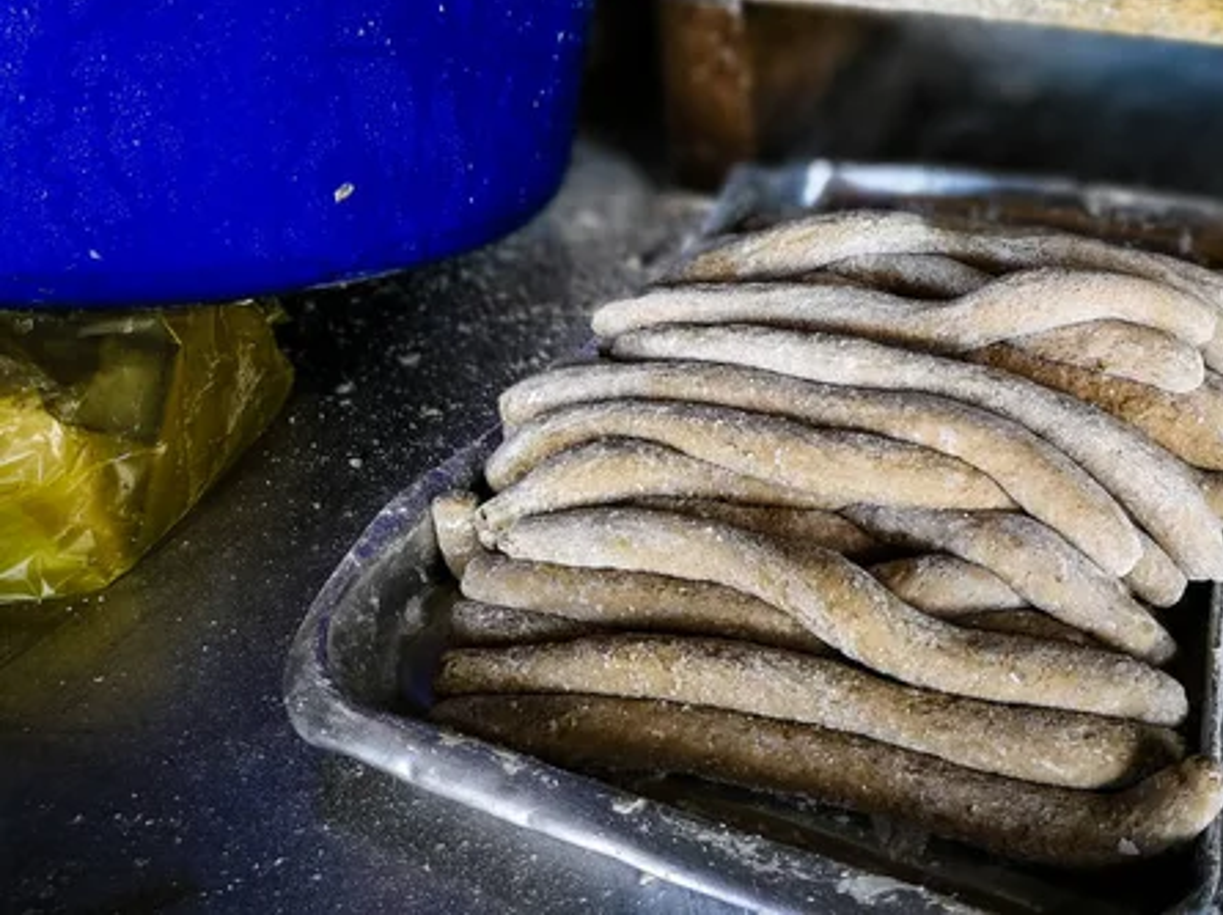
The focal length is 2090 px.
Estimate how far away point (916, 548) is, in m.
1.035
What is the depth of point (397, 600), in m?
1.074
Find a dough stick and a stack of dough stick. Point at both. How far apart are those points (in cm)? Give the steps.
Dough stick: pixel (853, 773), depth ~ 97.4 cm
Stack of dough stick: pixel (872, 534), depth ~ 104.4 cm
Gap across the image ~ 10.4 cm
Depth gap = 104.4 - 97.4 = 7.0 cm
Straight-line distance = sqrt(gap across the image**2 + depth gap**2) = sqrt(10.4**2 + 7.0**2) = 12.5 cm
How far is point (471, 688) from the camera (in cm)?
102.7
